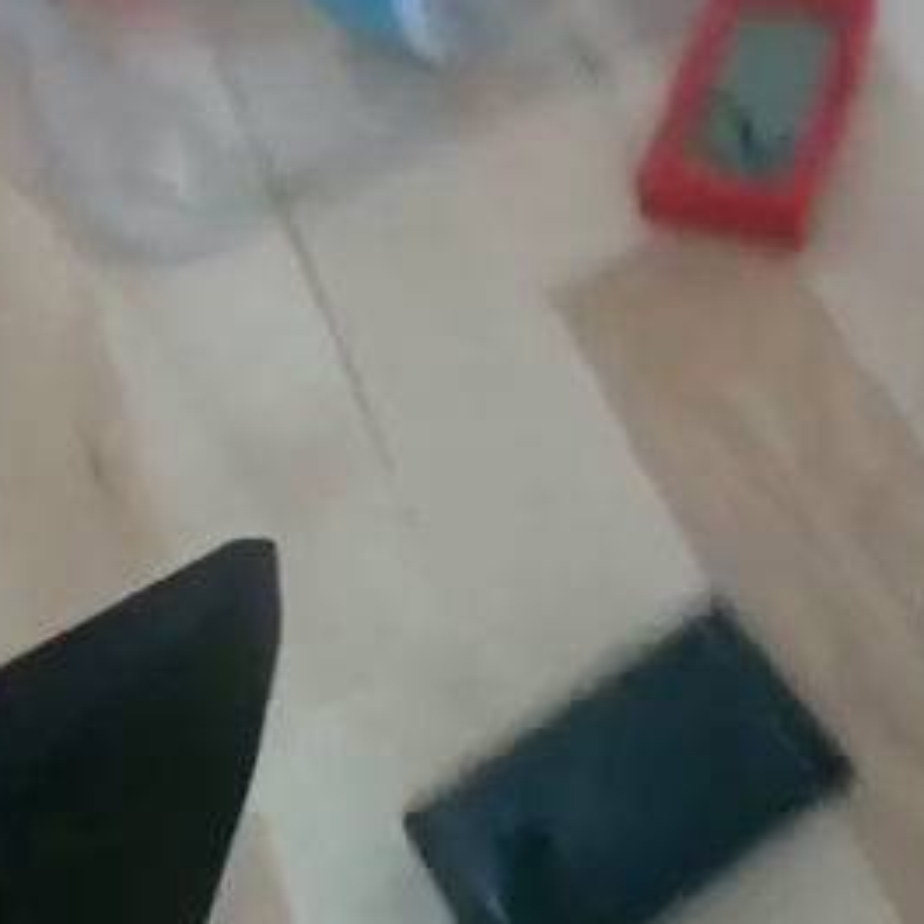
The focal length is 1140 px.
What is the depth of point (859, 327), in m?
0.232
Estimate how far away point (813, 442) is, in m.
0.222
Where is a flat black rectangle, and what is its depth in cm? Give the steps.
Pixel: (628, 803)
Edge pixels: (458, 920), (788, 689)
Apparent size = sqrt((788 - 458)^2 + (920 - 689)^2) = 403 px
True size ≈ 6.4 cm
Depth = focal length * true size / apparent size = 1140 * 6.4 / 403 = 18.1 cm
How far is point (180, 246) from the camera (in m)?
0.274
